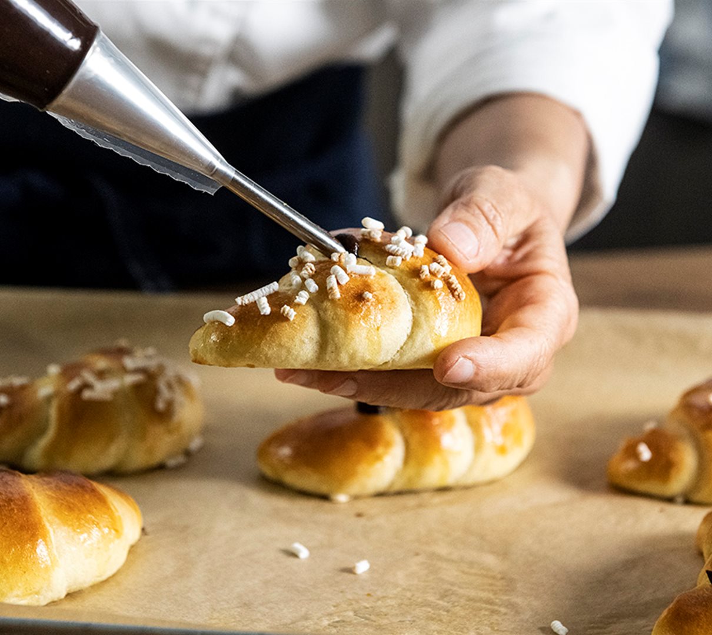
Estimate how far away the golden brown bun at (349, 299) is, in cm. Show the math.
Endpoints: (195, 332), (481, 330)
Actual span ~ 8.9 cm
Span in the image = sqrt((481 - 195)**2 + (332 - 330)**2) = 286 px
Focal length ~ 1660 px
Distance = focal length * actual span / span in the image = 1660 * 8.9 / 286 = 51.7 cm
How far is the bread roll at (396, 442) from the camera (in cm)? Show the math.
Endpoints: (256, 463), (535, 430)
Actual span ~ 10.6 cm
Span in the image = sqrt((535 - 256)**2 + (463 - 430)**2) = 281 px
Distance = focal length * actual span / span in the image = 1660 * 10.6 / 281 = 62.6 cm
